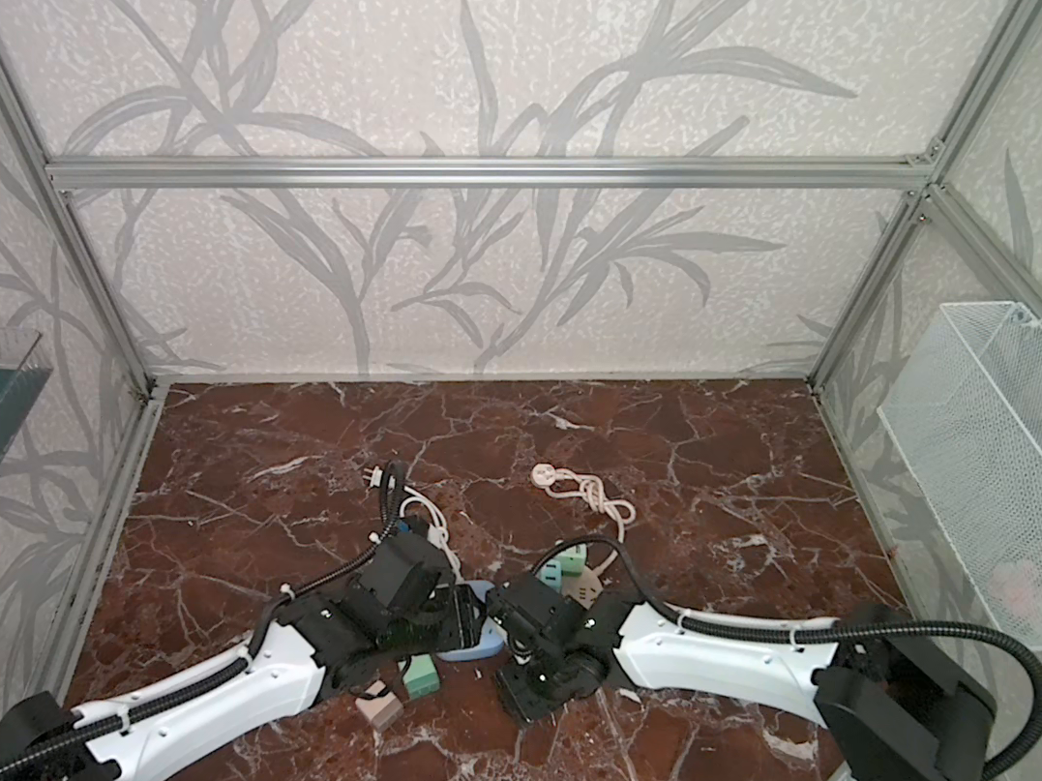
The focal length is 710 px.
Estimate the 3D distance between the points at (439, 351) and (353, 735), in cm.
64.9
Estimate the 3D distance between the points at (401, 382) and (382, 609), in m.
0.664
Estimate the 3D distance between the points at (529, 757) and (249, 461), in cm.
61.1
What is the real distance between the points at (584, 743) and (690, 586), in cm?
27.2
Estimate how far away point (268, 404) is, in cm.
121.1
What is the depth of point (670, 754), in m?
0.847
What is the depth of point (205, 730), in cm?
49.3
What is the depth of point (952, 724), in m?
0.470
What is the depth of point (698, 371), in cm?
128.9
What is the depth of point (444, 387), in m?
1.240
